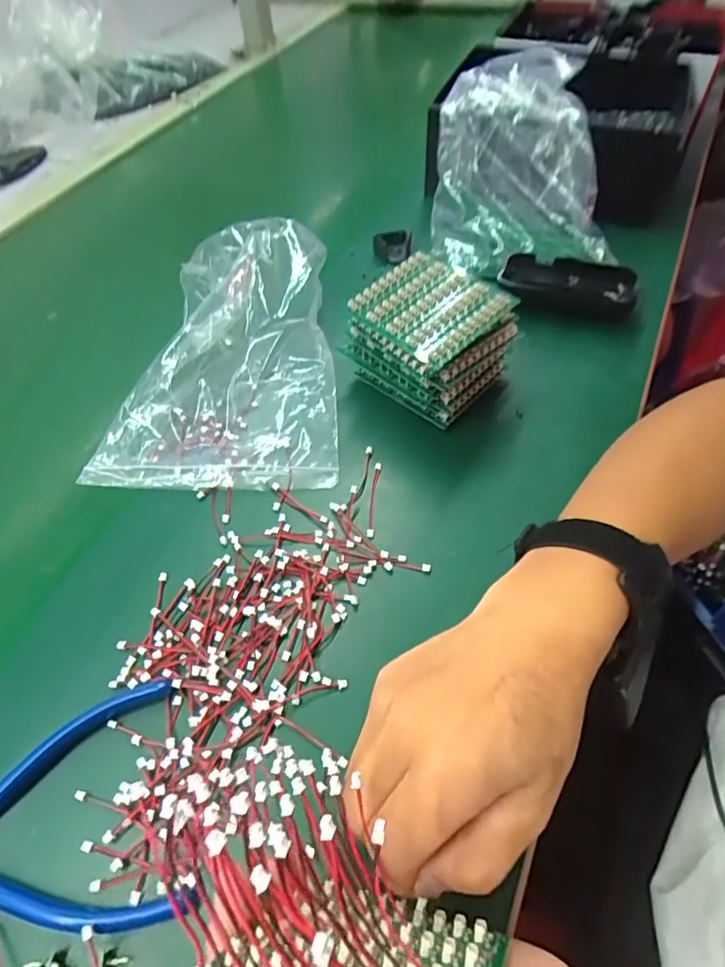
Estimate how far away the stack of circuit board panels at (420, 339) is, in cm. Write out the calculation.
Opposite edges: (360, 292), (499, 377)
Actual span ≈ 11.8 cm
Span in pixels = √((499 − 360)² + (377 − 292)²) = 163 px
Focal length ≈ 550 px
Depth = focal length × actual span / span in pixels = 550 × 11.8 / 163 = 39.8 cm
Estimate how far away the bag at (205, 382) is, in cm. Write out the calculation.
Opposite edges: (239, 222), (238, 488)
Actual span ≈ 20.1 cm
Span in pixels = √((239 − 238)² + (488 − 222)²) = 266 px
Depth = focal length × actual span / span in pixels = 550 × 20.1 / 266 = 41.6 cm
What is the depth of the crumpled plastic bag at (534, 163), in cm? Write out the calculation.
Opposite edges: (493, 58), (493, 279)
Actual span ≈ 20.4 cm
Span in pixels = 279 − 58 = 221 px
Depth = focal length × actual span / span in pixels = 550 × 20.4 / 221 = 50.8 cm
